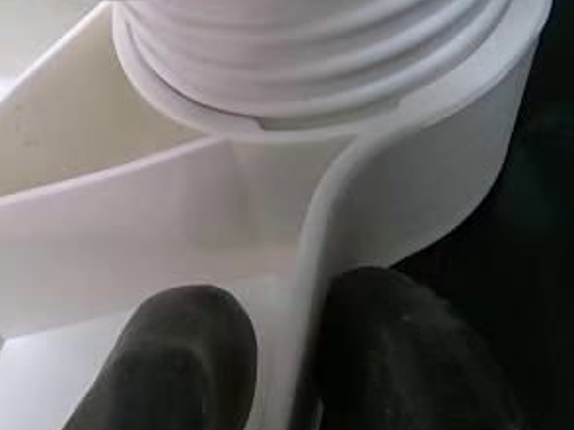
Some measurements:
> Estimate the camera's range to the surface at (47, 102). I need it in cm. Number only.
13.4
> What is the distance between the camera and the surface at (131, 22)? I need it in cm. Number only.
10.1
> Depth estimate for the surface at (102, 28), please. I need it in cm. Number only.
13.3
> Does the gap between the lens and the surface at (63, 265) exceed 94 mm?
yes
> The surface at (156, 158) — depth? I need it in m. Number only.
0.103
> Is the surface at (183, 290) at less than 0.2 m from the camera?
yes
